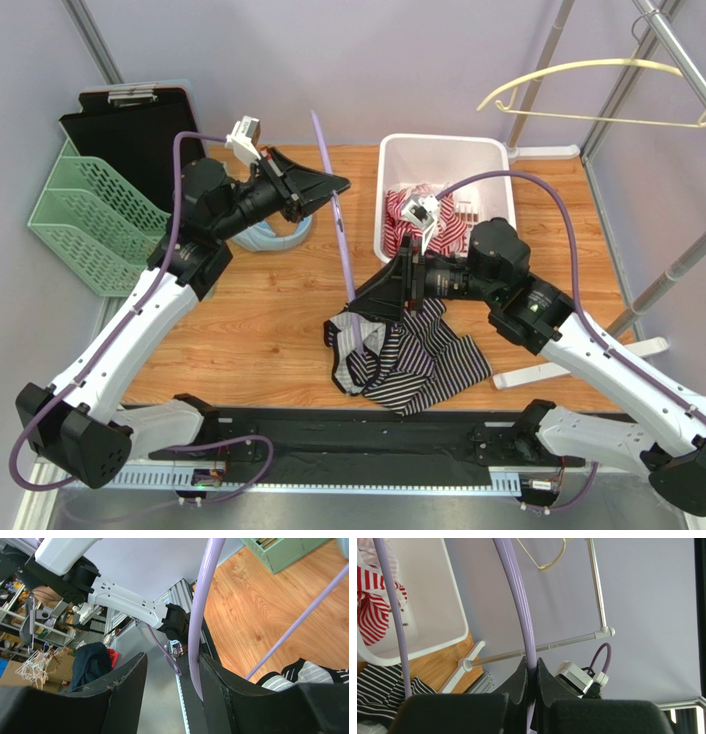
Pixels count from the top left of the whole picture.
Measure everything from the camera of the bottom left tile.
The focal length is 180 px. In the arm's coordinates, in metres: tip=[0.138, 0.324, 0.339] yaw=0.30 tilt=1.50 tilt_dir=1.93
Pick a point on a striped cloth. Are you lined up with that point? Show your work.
Striped cloth: at (311, 672)
Spot straight below the gripper: (270, 714)
Error right in the image ~ 0.095 m
Error up in the image ~ 0.051 m
Image right, in the arm's axes = (cos(yaw), sin(yaw)) = (cos(0.30), sin(0.30)) = (0.955, 0.296)
Image up, in the arm's axes = (-sin(yaw), cos(yaw)) = (-0.296, 0.955)
Move = error right * image right + error up * image up = 0.095 * (0.955, 0.296) + 0.051 * (-0.296, 0.955) = (0.076, 0.077) m
New position = tip + move = (0.138, 0.324) + (0.076, 0.077) = (0.214, 0.401) m
Distance to move = sqrt(0.076**2 + 0.077**2) = 0.108 m
Lined up (within 0.02 m)? 0.108 >= 0.02, so no
